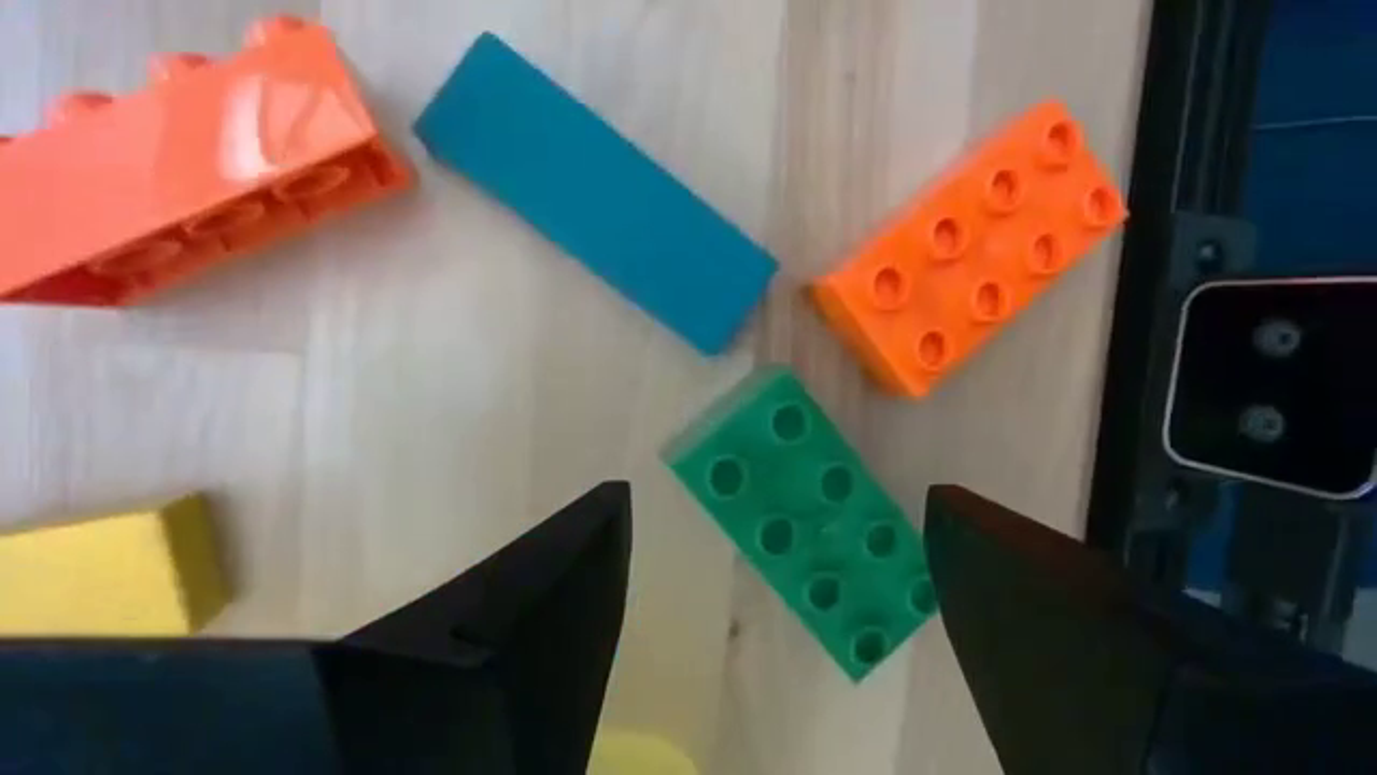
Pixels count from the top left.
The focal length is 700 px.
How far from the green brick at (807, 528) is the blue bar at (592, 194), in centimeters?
They're about 7.8cm apart.
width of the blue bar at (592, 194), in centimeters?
Maybe 2.5cm.
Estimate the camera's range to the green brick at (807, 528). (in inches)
It's roughly 5.5in from the lens.
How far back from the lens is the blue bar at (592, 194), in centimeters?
The camera is 13.4cm from the blue bar at (592, 194).
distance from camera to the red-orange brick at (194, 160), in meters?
I'd say 0.105m.
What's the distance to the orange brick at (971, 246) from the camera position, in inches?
It's roughly 5.7in from the lens.
